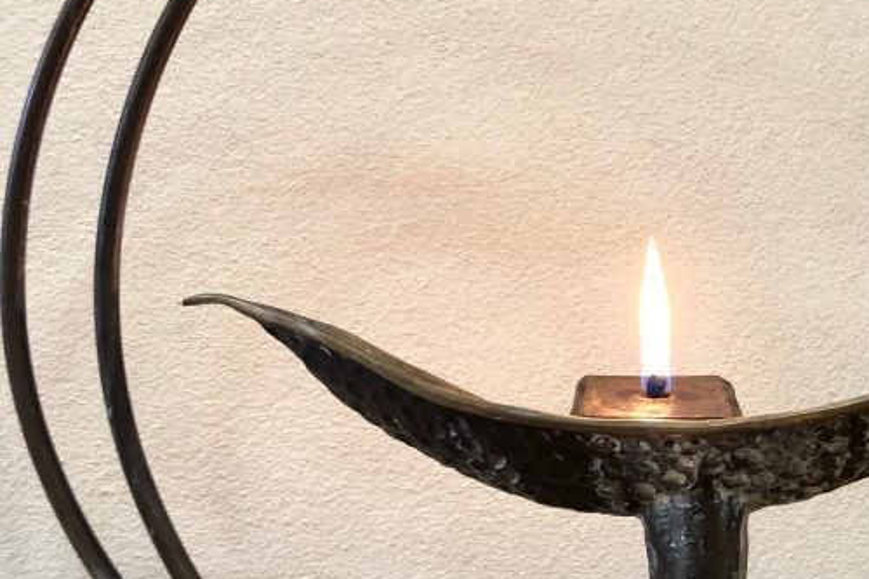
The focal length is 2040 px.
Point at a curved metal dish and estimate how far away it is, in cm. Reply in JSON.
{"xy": [669, 444], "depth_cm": 62.4}
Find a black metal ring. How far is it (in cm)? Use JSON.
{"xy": [113, 334], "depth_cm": 68.1}
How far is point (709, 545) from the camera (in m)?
0.655
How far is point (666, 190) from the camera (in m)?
0.889
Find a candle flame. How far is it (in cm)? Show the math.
Pixel: (654, 327)
Edge pixels: (652, 239), (656, 397)
Size in pixels = sqrt((656 - 652)^2 + (397 - 239)^2) = 158 px
Actual size: about 5.3 cm
Depth = focal length * actual size / size in pixels = 2040 * 5.3 / 158 = 68.4 cm
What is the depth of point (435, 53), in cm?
86.6
